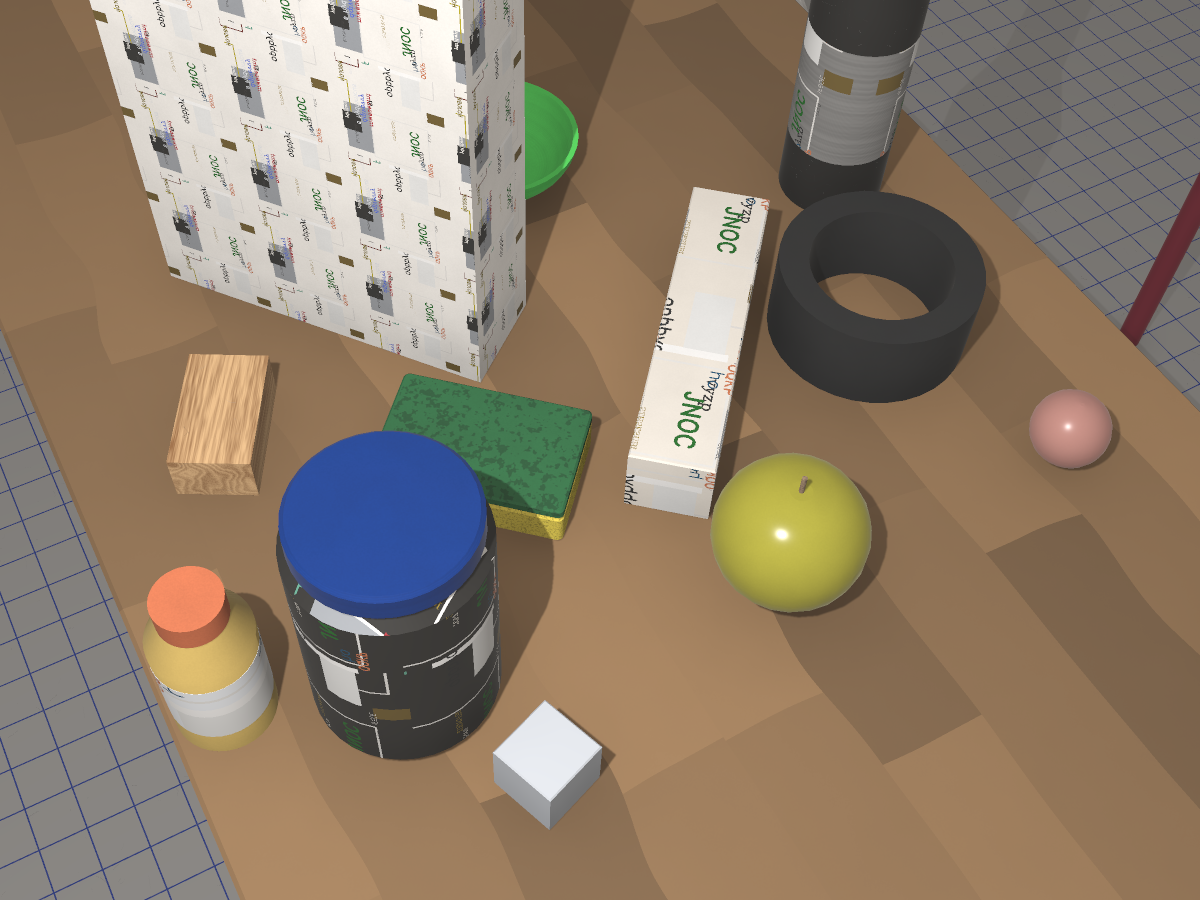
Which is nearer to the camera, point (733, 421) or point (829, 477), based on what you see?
point (829, 477)

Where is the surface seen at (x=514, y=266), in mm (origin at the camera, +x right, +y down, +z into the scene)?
(-44, -94, 747)

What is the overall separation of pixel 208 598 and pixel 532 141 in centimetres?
39.2

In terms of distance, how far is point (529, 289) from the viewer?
0.798 meters

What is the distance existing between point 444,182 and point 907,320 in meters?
0.245

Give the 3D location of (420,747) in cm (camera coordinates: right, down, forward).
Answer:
(-7.7, 12.7, 62.1)

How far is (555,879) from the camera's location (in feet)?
1.989

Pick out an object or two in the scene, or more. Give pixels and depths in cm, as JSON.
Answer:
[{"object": "cube", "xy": [547, 764], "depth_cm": 60.2}, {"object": "jar", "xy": [393, 591], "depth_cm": 52.7}]

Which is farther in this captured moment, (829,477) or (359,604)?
(829,477)

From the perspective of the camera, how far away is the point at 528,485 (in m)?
0.690

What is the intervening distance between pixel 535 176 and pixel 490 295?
146mm

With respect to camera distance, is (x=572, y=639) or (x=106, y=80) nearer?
(x=572, y=639)

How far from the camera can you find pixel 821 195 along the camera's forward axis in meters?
0.828

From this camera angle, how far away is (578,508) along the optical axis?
0.715m

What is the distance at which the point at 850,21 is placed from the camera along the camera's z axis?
733 millimetres

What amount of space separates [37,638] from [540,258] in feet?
3.293

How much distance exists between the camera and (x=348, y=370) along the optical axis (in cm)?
76.0

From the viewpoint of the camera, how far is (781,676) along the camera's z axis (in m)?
0.665
